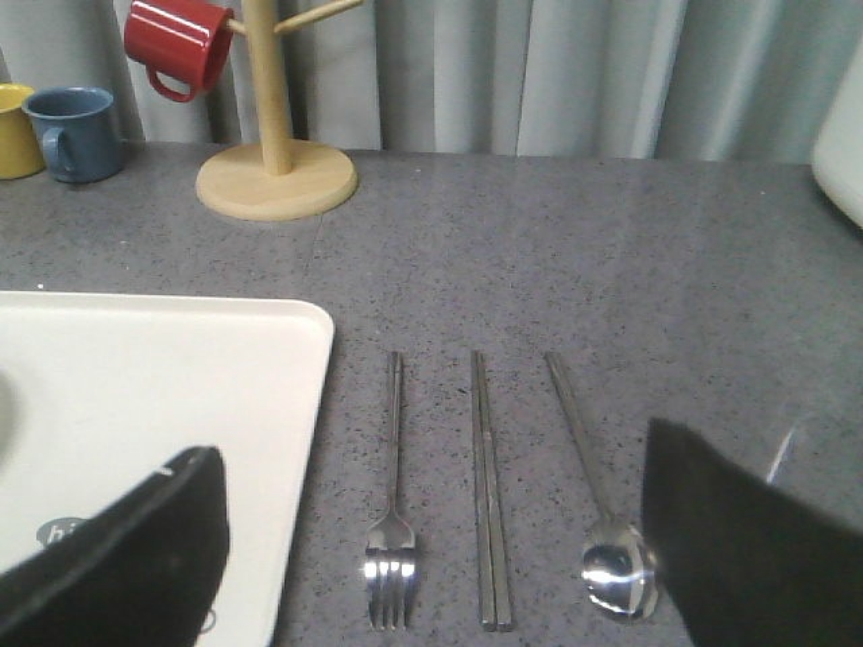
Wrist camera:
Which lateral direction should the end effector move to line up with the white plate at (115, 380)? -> left
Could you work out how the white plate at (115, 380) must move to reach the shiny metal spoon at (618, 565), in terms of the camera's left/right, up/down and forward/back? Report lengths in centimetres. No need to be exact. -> right: 29, down: 8 and back: 9
